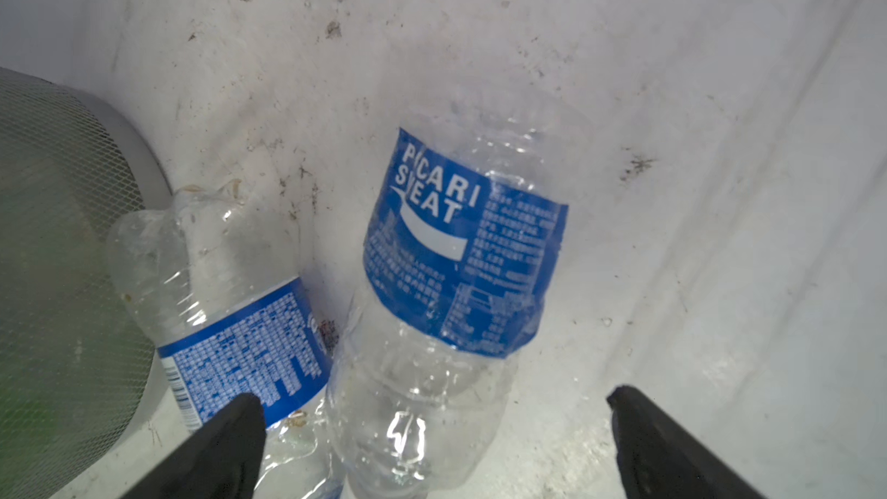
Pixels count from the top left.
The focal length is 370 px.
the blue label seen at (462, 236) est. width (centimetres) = 5.8
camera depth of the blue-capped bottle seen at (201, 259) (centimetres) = 13.8
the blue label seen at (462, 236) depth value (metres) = 0.100
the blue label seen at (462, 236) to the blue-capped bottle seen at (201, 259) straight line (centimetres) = 10.4
